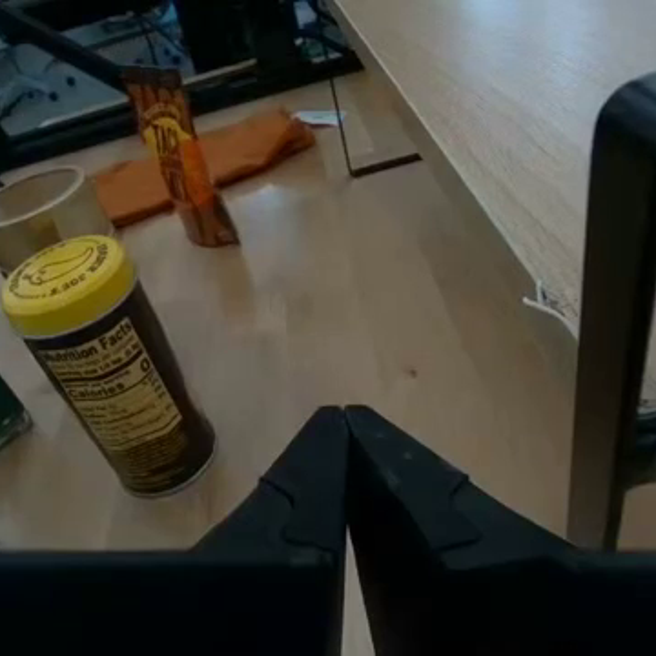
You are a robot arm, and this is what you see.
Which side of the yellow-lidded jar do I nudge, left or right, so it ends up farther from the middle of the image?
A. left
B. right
B
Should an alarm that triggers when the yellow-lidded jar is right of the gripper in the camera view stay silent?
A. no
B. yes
B
